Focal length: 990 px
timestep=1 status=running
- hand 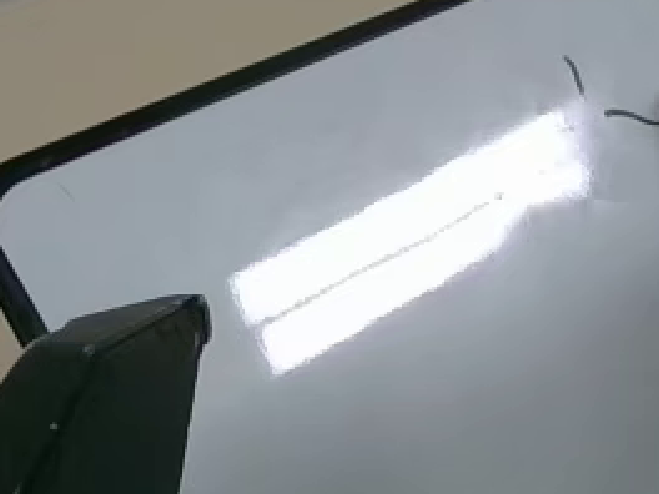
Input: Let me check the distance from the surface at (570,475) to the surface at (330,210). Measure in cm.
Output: 7.0 cm.
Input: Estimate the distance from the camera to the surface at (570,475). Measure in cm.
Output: 18.9 cm.
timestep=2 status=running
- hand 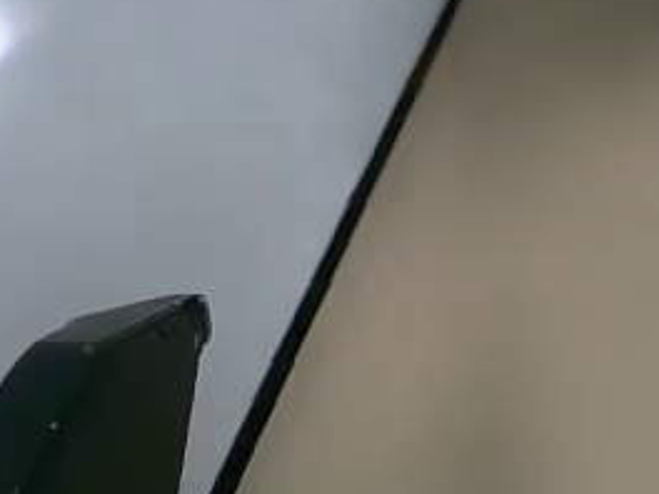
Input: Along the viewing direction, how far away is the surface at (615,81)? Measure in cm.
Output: 26.9 cm.
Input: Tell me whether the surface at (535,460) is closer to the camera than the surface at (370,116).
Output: Yes.
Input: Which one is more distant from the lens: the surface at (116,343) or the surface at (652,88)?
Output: The surface at (652,88).
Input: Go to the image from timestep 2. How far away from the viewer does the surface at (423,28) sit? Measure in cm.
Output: 27.6 cm.
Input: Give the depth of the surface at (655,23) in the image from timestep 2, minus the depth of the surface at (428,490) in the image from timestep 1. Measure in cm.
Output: 10.0 cm.
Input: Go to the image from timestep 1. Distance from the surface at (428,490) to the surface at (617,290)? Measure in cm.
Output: 6.2 cm.
